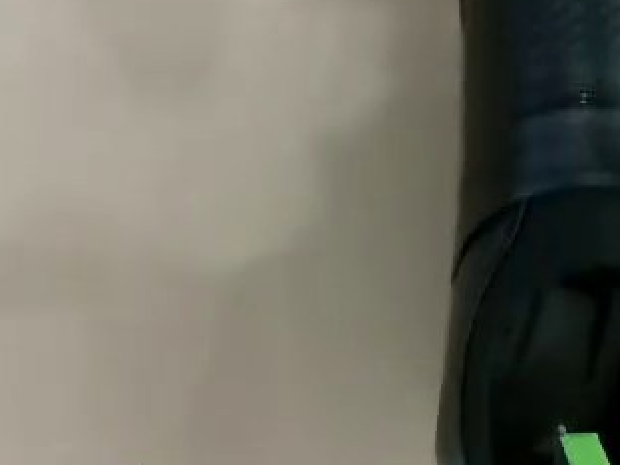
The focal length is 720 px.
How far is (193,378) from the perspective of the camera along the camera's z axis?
0.28m

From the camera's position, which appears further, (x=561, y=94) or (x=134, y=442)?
(x=134, y=442)

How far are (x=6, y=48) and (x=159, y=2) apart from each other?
0.200 feet

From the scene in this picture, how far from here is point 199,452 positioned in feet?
0.94

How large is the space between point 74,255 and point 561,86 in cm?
18.4

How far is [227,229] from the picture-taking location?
0.26 m

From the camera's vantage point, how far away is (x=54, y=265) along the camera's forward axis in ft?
0.88

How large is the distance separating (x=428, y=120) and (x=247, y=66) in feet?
0.21

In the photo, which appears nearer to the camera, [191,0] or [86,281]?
[191,0]

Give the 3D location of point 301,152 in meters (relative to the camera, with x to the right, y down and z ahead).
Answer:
(-0.003, -0.028, 0.249)

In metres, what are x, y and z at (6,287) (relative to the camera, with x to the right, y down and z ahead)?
(-0.121, 0.021, 0.271)

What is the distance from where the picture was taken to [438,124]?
0.24 metres

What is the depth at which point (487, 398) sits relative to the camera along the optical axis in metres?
0.18

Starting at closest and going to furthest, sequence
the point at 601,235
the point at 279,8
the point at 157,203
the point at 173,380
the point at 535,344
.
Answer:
the point at 601,235
the point at 535,344
the point at 279,8
the point at 157,203
the point at 173,380

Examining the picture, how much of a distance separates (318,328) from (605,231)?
0.434ft

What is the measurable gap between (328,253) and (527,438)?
10.2 centimetres

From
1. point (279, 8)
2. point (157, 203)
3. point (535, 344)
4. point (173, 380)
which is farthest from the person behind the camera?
point (173, 380)

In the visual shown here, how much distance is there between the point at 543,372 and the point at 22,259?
19.6 cm

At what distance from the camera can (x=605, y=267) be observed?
16.1cm

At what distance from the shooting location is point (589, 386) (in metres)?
0.18

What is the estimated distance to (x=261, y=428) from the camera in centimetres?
28.1

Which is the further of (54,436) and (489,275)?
(54,436)

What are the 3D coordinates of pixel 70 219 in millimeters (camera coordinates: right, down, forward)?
(-90, -5, 261)
